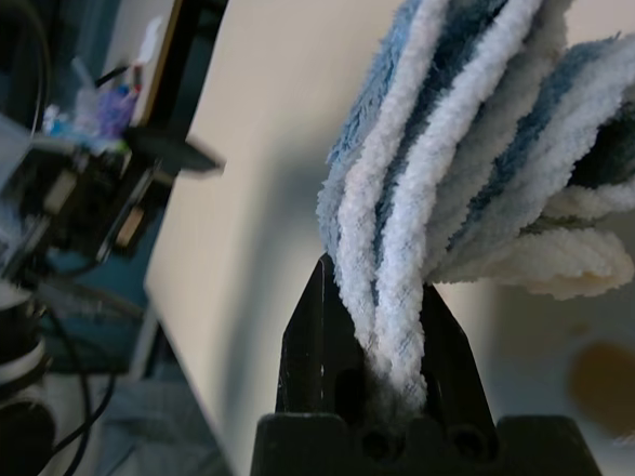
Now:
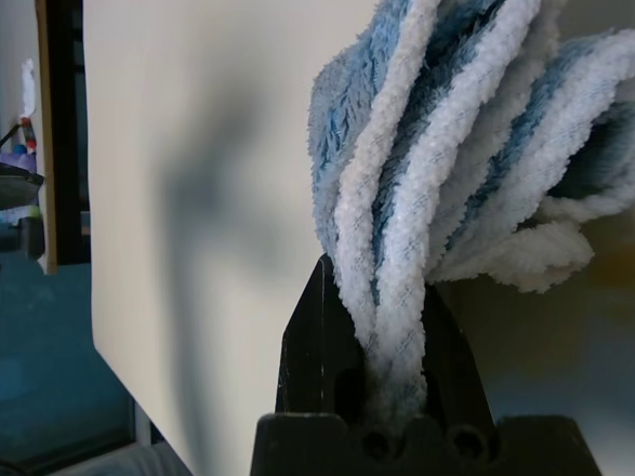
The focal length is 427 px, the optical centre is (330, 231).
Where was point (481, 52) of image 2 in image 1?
moved
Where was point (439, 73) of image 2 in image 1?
on the gripper
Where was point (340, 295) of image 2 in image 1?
on the gripper
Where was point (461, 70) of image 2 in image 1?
moved
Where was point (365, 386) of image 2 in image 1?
on the gripper
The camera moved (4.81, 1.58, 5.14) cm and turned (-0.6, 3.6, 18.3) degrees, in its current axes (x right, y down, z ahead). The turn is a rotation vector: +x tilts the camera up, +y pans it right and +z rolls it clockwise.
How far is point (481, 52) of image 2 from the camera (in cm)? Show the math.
Same point in image 1: it moved, so can't triangulate
Depth by eye: about 7.9 cm
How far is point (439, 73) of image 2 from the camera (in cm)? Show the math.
Same point in image 1: it moves with the camera, so can't triangulate
Depth by eye: about 8.6 cm
